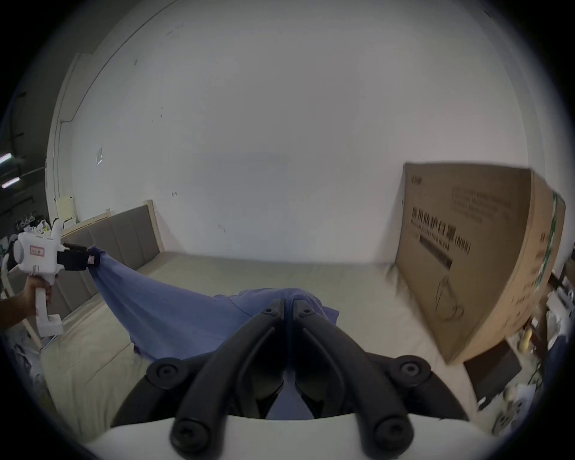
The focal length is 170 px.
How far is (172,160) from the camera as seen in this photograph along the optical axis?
82.1cm

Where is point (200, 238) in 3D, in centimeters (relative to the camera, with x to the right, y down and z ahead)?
(-53.0, 4.9, 95.2)

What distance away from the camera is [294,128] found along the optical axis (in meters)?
0.661

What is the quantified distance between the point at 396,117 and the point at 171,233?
4.773 feet

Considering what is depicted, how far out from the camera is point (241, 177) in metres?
0.781

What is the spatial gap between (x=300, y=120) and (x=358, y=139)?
0.853 ft

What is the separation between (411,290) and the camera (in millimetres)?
542

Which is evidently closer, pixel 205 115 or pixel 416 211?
pixel 416 211

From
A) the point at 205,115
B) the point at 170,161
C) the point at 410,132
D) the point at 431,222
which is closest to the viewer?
the point at 431,222

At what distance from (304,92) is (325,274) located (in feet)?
2.683

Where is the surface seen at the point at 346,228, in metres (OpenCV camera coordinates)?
(0.277, -0.010, 0.764)

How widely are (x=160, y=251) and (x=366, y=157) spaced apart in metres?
1.412

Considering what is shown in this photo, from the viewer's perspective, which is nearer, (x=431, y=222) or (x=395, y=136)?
(x=431, y=222)

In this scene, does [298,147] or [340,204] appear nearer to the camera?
[298,147]

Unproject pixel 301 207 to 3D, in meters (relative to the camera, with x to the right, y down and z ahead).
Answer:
(0.065, -0.107, 0.775)

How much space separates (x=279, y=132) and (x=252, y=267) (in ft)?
2.123

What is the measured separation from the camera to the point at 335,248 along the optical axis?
0.807 metres

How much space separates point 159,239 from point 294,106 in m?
1.210

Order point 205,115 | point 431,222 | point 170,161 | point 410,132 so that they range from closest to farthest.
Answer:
point 431,222, point 410,132, point 205,115, point 170,161

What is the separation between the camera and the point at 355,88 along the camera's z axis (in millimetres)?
538

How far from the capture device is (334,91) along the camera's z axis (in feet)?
1.852

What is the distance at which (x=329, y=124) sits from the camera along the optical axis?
62.7 centimetres

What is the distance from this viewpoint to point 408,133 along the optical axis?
1.821ft
